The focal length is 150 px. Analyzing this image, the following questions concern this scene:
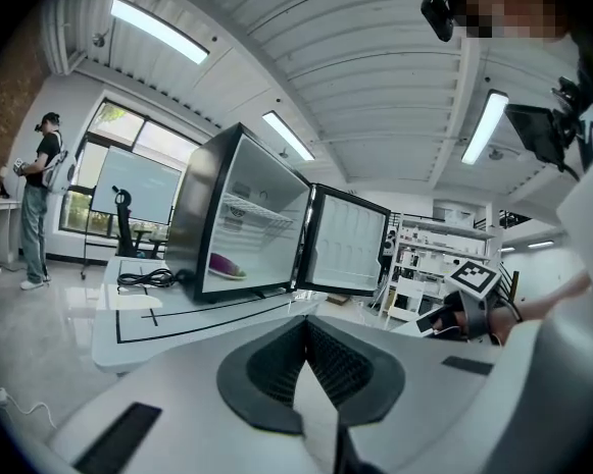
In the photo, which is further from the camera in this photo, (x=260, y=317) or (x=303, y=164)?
(x=303, y=164)

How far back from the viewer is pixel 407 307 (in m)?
2.27

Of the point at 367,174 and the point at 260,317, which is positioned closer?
the point at 260,317

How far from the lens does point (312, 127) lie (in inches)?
80.45

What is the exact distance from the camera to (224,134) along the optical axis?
363 millimetres

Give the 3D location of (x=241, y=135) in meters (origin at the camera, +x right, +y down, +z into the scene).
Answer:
(-0.142, -0.262, 0.345)

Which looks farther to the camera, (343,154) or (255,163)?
(343,154)

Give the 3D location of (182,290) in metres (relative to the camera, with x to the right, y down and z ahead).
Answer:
(-0.331, 0.151, 0.376)

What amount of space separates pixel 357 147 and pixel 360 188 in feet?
3.75

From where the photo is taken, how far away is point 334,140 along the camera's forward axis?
2259mm

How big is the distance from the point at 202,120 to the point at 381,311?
189.80 inches

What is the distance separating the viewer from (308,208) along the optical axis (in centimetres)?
65.1

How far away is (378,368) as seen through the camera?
0.04 metres

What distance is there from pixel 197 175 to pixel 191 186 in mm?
42

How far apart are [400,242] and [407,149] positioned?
1.63 metres

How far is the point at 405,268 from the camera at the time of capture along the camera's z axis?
7.899ft

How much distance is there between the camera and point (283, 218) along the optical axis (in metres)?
0.62

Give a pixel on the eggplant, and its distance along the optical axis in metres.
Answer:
(226,266), 0.462 metres
